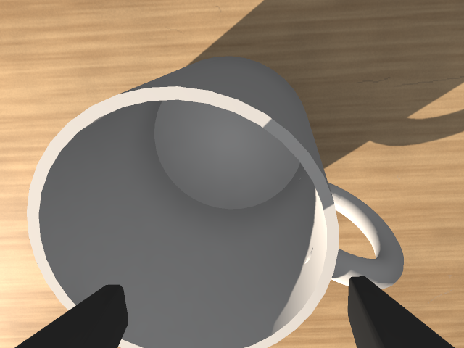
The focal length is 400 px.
Q1. How far apart sideways are the gripper tips and pixel (177, 120), and in what direction in centimeters? Round it. Spell it out.
A1. three centimetres left

Q2. After going 6 centimetres forward, am I still short of the mug located at (199, 210)?
A2. yes

Q3. The mug located at (199, 210) is to the right of the end effector, true?
A3. no

Q4. if the hand moves 20 centimetres straight ahead, does it still fall short of pixel (177, 120)
A4. no

